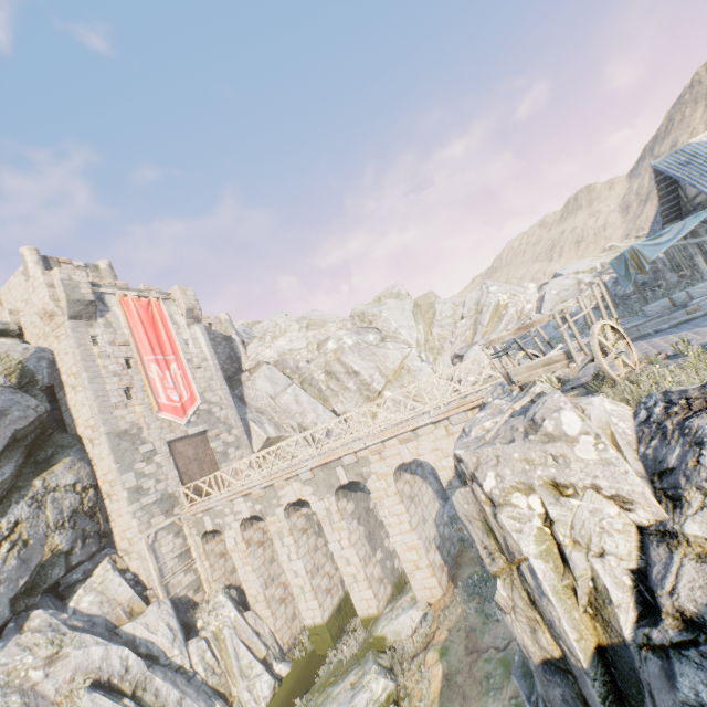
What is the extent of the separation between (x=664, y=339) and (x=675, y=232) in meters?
11.3

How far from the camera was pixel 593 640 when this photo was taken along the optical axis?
11.9 ft

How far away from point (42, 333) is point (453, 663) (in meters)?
24.8

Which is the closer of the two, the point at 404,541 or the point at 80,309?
the point at 404,541

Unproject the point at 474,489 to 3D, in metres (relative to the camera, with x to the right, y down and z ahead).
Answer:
(1.72, 1.94, 5.03)

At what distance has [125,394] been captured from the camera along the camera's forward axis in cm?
1970

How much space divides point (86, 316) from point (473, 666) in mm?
23359

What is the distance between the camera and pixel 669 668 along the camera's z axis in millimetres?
2689

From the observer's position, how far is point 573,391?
24.3 ft

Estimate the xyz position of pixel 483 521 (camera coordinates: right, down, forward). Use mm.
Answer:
(1846, 2396, 5027)

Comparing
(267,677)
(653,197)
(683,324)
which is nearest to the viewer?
(683,324)

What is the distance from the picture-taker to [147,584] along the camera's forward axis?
56.4 feet

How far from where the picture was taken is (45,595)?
49.2ft

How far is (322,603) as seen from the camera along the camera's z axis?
646 inches

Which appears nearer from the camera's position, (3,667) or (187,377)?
(3,667)

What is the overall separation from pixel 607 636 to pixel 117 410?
21.7 metres

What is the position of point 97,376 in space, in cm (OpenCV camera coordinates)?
(-1365, 121, 1888)

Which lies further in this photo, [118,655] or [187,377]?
[187,377]

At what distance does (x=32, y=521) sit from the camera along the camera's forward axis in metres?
14.8

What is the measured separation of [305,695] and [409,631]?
192 inches

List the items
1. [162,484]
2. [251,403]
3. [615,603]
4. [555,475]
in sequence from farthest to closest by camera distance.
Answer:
[251,403]
[162,484]
[555,475]
[615,603]

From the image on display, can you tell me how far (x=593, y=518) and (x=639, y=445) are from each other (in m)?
1.07

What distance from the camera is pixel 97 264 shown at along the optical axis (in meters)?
27.9
